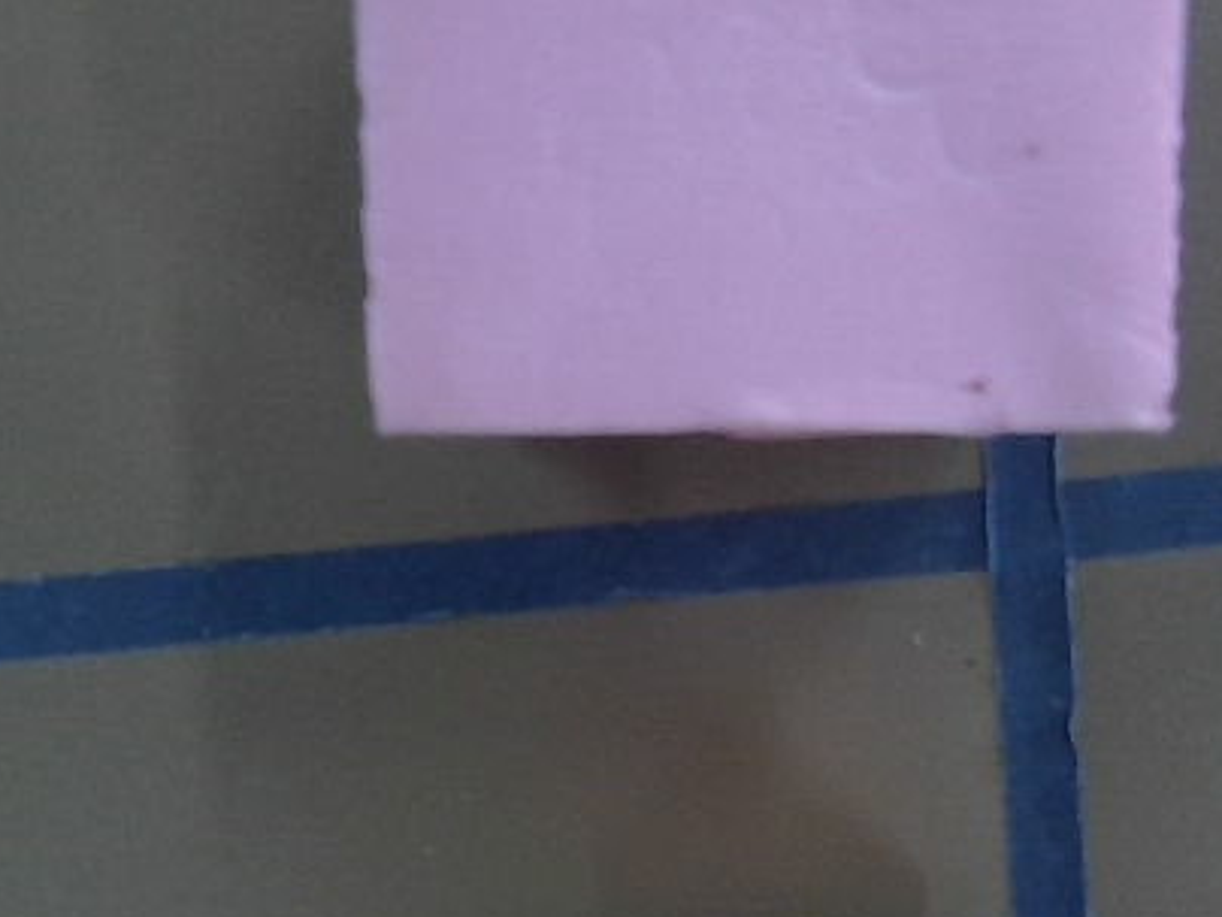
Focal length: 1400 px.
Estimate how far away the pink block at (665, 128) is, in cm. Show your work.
Actual size ≈ 6.1 cm
Edges: (364, 128), (1178, 128)
Apparent size = 1178 - 364 = 814 px
Depth = focal length × actual size / apparent size = 1400 × 6.1 / 814 = 10.5 cm
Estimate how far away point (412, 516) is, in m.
0.17
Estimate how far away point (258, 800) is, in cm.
17.1
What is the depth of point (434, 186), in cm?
10.5
